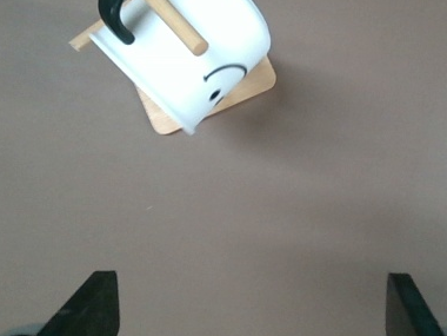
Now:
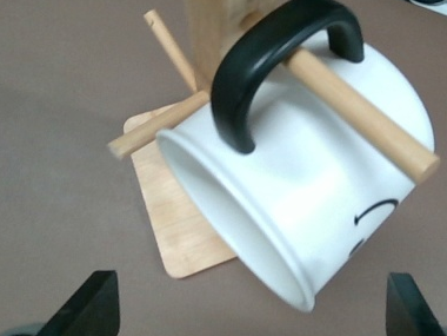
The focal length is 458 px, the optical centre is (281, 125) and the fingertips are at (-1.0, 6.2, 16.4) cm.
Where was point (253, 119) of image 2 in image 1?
[134, 22]
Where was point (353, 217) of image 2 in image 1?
[203, 77]
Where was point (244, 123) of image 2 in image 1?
[120, 27]
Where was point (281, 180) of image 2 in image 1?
[153, 60]
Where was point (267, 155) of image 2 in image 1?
[143, 43]
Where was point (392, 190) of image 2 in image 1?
[228, 59]
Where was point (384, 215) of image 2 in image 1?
[231, 74]
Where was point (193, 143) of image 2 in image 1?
[102, 42]
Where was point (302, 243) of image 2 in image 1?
[174, 98]
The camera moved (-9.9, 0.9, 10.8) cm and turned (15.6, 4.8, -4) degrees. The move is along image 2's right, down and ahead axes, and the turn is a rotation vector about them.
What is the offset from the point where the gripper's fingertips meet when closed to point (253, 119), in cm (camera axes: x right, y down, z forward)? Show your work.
In image 1: (134, 22)
Lens distortion: small
Without the rotation = (134, 22) rotated by (-15.6, -4.8, 4) degrees = (98, 136)
Shift in x = 98 - 253 = -155 px
Pixels from centre = 98 - 281 = -183 px
Depth = (focal length * move right - pixels from centre * move ahead) / shift = (458 * (-9.9) - (-183) * 10.8) / (-155) = (-4534.2 - (-1976.4)) / (-155) = -2557.8 / (-155) = 16.5 cm
Right of the camera = (x - centre x) * depth / focal length = (253 - 281) * 16.5 / 458 = -1.0 cm
Down from the camera = (y - centre y) * depth / focal length = (119 - 125) * 16.5 / 458 = -0.2 cm
From the fingertips = (right, down, depth) - fingertips = (-1.0, -0.2, 16.5) - (-1.0, 6.2, 16.4) = (0.0, -6.4, 0.1) cm
Would the fingertips close on that exact spot? no
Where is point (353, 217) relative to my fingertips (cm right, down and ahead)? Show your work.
In image 1: (203, 77)
Lens distortion: small
Without the rotation = (203, 77) rotated by (-15.6, -4.8, 4) degrees = (161, 196)
Shift in x = 161 - 353 = -192 px
Pixels from centre = 161 - 281 = -120 px
Depth = (focal length * move right - pixels from centre * move ahead) / shift = (458 * (-9.9) - (-120) * 10.8) / (-192) = (-4534.2 - (-1296)) / (-192) = -3238.2 / (-192) = 16.9 cm
Right of the camera = (x - centre x) * depth / focal length = (353 - 281) * 16.9 / 458 = 2.7 cm
Down from the camera = (y - centre y) * depth / focal length = (217 - 125) * 16.9 / 458 = 3.4 cm
From the fingertips = (right, down, depth) - fingertips = (2.7, 3.4, 16.9) - (-1.0, 6.2, 16.4) = (3.7, -2.8, 0.5) cm
Would the fingertips close on that exact spot? no
